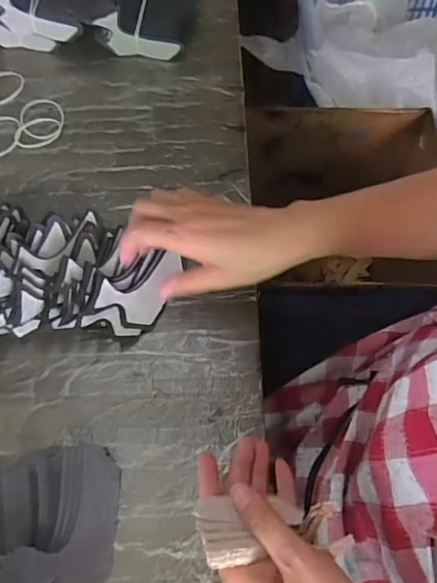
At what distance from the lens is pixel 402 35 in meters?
0.908

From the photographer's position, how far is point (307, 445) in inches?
18.09

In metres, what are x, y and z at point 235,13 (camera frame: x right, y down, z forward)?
(0.022, -0.374, 0.642)

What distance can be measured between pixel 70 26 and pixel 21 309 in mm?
364

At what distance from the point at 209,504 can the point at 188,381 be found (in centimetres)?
12.9

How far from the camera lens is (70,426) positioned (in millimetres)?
410

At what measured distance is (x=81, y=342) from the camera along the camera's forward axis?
0.445 meters

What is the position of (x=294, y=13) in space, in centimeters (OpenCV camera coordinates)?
(18.7, -68.0, 116.8)

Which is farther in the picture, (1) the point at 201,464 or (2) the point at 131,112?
(2) the point at 131,112

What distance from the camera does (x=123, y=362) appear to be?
1.426 ft

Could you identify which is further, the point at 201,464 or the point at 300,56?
the point at 300,56

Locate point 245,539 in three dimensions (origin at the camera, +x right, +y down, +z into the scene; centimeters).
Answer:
(1.7, 15.2, 29.5)

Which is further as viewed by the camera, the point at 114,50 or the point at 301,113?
the point at 301,113

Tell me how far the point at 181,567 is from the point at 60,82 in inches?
21.79

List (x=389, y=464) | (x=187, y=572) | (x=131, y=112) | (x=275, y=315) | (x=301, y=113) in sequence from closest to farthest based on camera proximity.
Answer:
(x=389, y=464) → (x=187, y=572) → (x=275, y=315) → (x=131, y=112) → (x=301, y=113)

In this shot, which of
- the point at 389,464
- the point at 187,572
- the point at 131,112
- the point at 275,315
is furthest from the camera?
the point at 131,112

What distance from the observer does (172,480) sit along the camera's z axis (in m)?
0.386

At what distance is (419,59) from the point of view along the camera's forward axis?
75.5 cm

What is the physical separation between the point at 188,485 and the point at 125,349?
0.429ft

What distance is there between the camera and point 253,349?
43.0 centimetres

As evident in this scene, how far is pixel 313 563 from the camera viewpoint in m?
0.277

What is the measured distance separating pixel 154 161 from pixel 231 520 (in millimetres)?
378

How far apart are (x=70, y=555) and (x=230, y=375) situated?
0.183 metres
